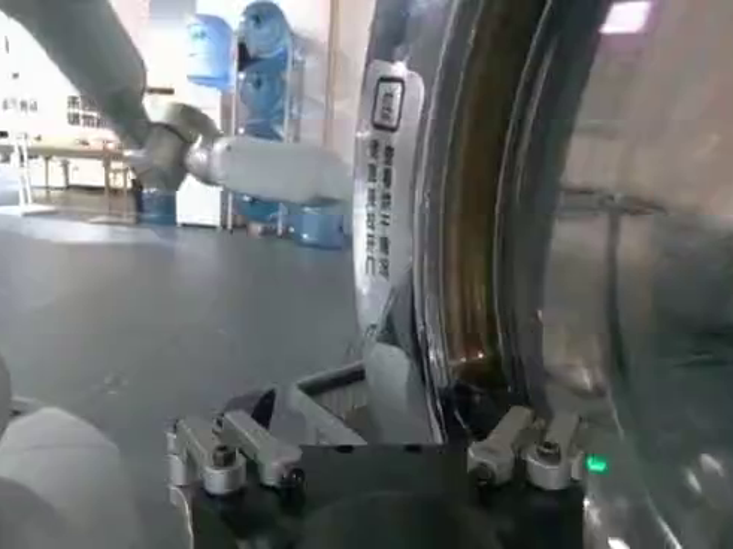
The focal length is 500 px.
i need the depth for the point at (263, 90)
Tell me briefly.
Somewhere near 3.43 m.
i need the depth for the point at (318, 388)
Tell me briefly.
Somewhere near 0.72 m.
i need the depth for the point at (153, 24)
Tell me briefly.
Somewhere near 3.27 m.
